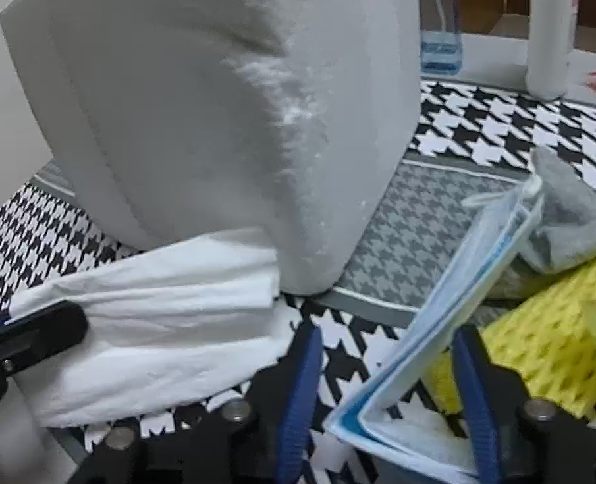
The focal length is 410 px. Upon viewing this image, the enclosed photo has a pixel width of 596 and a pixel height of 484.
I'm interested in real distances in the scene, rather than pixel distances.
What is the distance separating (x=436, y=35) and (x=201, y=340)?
0.32 metres

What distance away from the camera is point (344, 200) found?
6.64 inches

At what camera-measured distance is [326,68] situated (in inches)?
5.17

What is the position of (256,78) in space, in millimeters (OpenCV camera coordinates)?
(-13, -46, 110)

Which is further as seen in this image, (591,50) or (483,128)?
(591,50)

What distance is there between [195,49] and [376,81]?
0.09m

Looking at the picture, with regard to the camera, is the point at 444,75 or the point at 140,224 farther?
the point at 444,75

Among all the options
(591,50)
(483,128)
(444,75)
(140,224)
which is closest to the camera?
(140,224)

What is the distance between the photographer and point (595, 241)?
0.12m

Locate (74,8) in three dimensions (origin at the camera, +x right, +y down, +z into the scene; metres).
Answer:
(-0.091, -0.084, 0.117)

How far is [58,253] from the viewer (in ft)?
0.86

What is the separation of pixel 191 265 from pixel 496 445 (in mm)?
123

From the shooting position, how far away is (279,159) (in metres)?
0.13

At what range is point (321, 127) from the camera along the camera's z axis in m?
0.14

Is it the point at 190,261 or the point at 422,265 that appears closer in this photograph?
the point at 190,261

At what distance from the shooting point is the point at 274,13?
0.10 meters

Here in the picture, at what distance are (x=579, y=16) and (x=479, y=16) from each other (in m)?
1.38

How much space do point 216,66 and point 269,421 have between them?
0.10m

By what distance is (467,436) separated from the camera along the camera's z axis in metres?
0.12

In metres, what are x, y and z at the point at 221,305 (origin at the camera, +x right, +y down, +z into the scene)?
(-0.030, 0.024, 0.152)

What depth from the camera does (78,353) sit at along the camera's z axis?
0.14 meters

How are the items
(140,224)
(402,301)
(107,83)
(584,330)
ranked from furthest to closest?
(140,224), (402,301), (107,83), (584,330)

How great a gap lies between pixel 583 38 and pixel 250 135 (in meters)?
3.48
